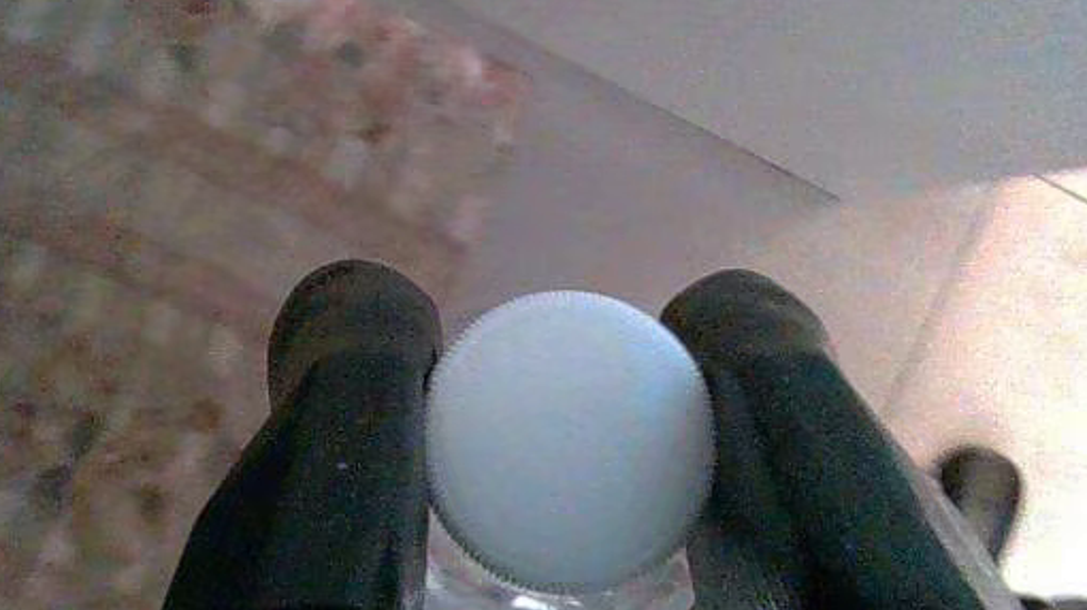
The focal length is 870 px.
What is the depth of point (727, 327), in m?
0.084
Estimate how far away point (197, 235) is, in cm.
63.4
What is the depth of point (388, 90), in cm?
63.5
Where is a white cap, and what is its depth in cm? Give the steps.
Location: (570, 429)
Endpoints: (570, 293), (570, 589)
Size in the image = 589 − 293 = 296 px
True size ≈ 2.7 cm
Distance = focal length × true size / size in the image = 870 × 2.7 / 296 = 7.9 cm
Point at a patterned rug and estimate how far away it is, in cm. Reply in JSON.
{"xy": [152, 124], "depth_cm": 62.8}
